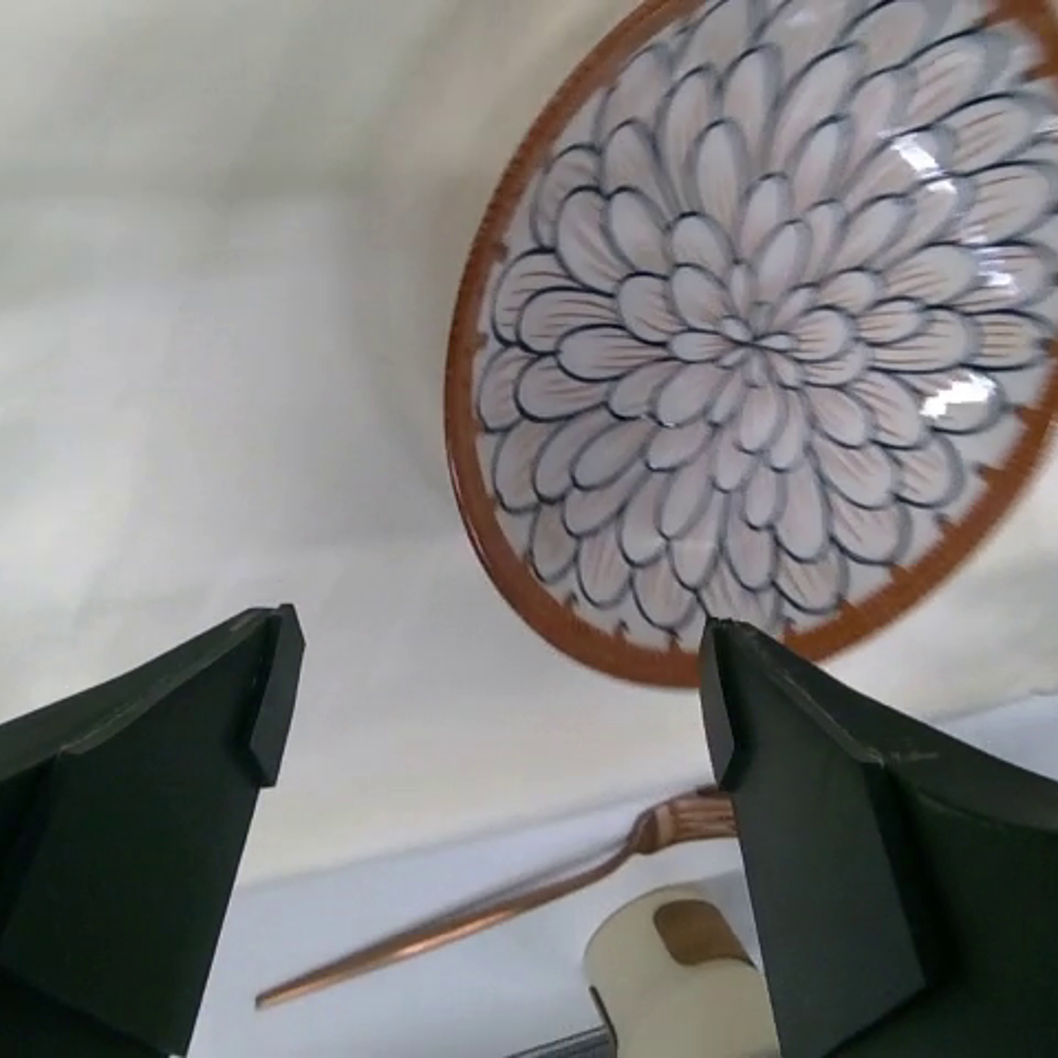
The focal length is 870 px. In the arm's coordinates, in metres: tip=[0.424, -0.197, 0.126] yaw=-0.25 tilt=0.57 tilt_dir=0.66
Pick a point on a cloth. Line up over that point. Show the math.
Cloth: pixel (144, 241)
Going straight down, the gripper lands at: (375, 449)
Error right in the image: about -0.048 m
Error up in the image: about 0.056 m
Image right, in the arm's axes = (cos(yaw), sin(yaw)) = (cos(-0.25), sin(-0.25)) = (0.969, -0.247)
Image up, in the arm's axes = (-sin(yaw), cos(yaw)) = (0.247, 0.969)
Move = error right * image right + error up * image up = -0.048 * (0.969, -0.247) + 0.056 * (0.247, 0.969) = (-0.033, 0.066) m
New position = tip + move = (0.424, -0.197) + (-0.033, 0.066) = (0.391, -0.131) m
Distance to move = sqrt((-0.033)^2 + 0.066^2) = 0.074 m
Already lined up (within 0.02 m)? 0.074 >= 0.02, so no
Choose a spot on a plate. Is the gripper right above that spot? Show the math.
Plate: pixel (781, 303)
Going straight down, the gripper lands at: (375, 449)
Error right in the image: about 0.121 m
Error up in the image: about 0.033 m
Image right, in the arm's axes = (cos(yaw), sin(yaw)) = (cos(-0.25), sin(-0.25)) = (0.969, -0.247)
Image up, in the arm's axes = (-sin(yaw), cos(yaw)) = (0.247, 0.969)
Move = error right * image right + error up * image up = 0.121 * (0.969, -0.247) + 0.033 * (0.247, 0.969) = (0.125, 0.002) m
New position = tip + move = (0.424, -0.197) + (0.125, 0.002) = (0.549, -0.195) m
Distance to move = sqrt(0.125^2 + 0.002^2) = 0.125 m
Lined up (within 0.02 m)? 0.125 >= 0.02, so no
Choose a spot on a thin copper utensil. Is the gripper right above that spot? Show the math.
Thin copper utensil: pixel (693, 816)
Going straight down, the gripper lands at: (375, 449)
Error right in the image: about 0.121 m
Error up in the image: about -0.179 m
Image right, in the arm's axes = (cos(yaw), sin(yaw)) = (cos(-0.25), sin(-0.25)) = (0.969, -0.247)
Image up, in the arm's axes = (-sin(yaw), cos(yaw)) = (0.247, 0.969)
Move = error right * image right + error up * image up = 0.121 * (0.969, -0.247) + (-0.179) * (0.247, 0.969) = (0.073, -0.203) m
New position = tip + move = (0.424, -0.197) + (0.073, -0.203) = (0.497, -0.400) m
Distance to move = sqrt(0.073^2 + (-0.203)^2) = 0.216 m
Lined up (within 0.02 m)? 0.216 >= 0.02, so no
